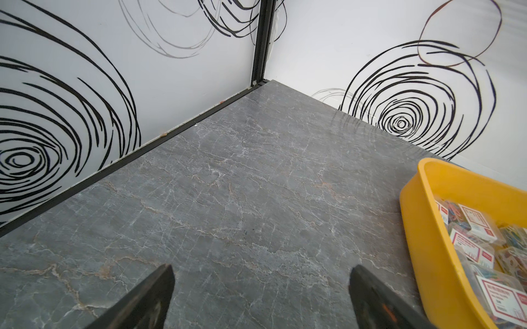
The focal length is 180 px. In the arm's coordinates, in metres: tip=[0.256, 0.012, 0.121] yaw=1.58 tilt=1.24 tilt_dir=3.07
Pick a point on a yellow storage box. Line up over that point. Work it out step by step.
Yellow storage box: pixel (453, 306)
Where the gripper would land: (236, 311)
Error right in the picture ≈ 0.199 m
Error up in the picture ≈ 0.000 m
Picture right, in the arm's axes = (cos(yaw), sin(yaw)) = (cos(1.58), sin(1.58)) = (-0.009, 1.000)
Picture up, in the arm's axes = (-sin(yaw), cos(yaw)) = (-1.000, -0.009)
Move = error right × picture right + error up × picture up = 0.199 × (-0.009, 1.000) + 0.000 × (-1.000, -0.009) = (-0.002, 0.199) m
Target = tip + move = (0.256, 0.012) + (-0.002, 0.199) = (0.254, 0.211) m
Length of the move = √((-0.002)² + 0.199²) = 0.199 m
Lined up already (within 0.02 m)? 0.199 ≥ 0.02, so no
